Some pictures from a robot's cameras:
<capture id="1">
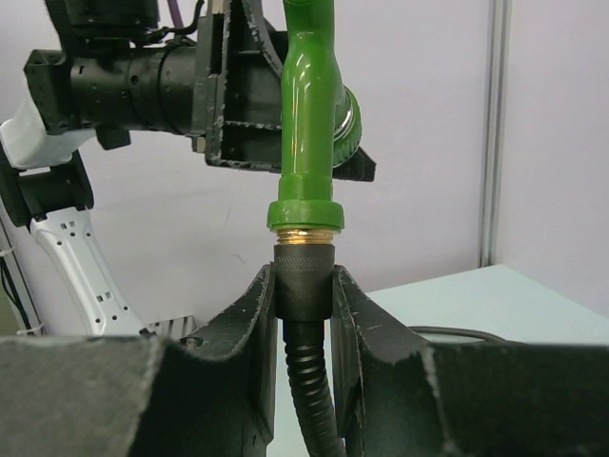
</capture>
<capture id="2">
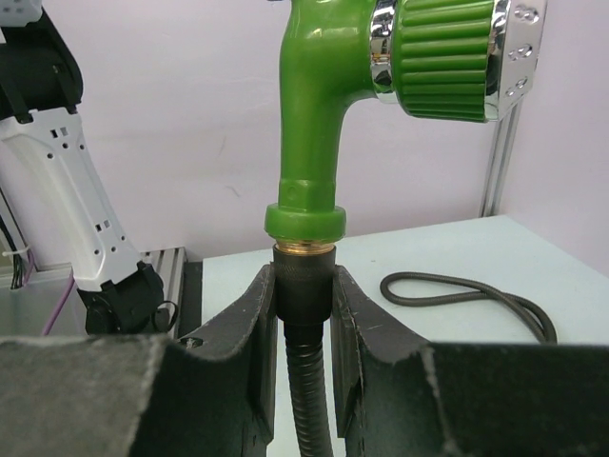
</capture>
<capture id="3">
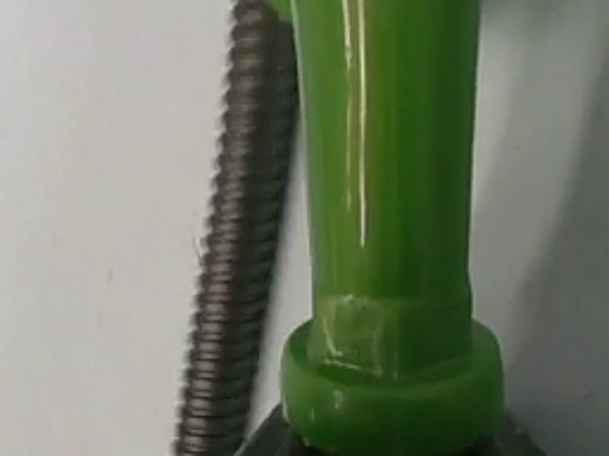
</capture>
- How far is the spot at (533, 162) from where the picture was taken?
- approx. 14.8 centimetres
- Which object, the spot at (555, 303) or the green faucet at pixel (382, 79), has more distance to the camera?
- the spot at (555, 303)
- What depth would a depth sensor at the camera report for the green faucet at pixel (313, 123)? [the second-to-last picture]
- approx. 11.8 centimetres
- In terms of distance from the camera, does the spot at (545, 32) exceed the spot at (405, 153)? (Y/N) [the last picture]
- Y
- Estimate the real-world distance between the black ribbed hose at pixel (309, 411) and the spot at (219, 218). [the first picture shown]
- approx. 66.9 centimetres
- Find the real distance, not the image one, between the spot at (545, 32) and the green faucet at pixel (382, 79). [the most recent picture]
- approx. 6.4 centimetres
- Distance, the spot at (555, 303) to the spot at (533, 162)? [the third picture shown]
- approx. 2.3 centimetres
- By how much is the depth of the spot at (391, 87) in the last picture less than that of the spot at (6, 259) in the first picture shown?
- 57.4 centimetres
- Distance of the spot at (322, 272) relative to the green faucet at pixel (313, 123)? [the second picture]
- approx. 4.9 centimetres
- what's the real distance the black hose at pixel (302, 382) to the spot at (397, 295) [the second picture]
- approx. 52.3 centimetres
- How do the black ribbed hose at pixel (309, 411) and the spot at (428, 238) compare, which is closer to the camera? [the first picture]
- the black ribbed hose at pixel (309, 411)
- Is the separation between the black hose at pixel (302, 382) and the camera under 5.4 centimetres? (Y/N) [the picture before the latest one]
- N
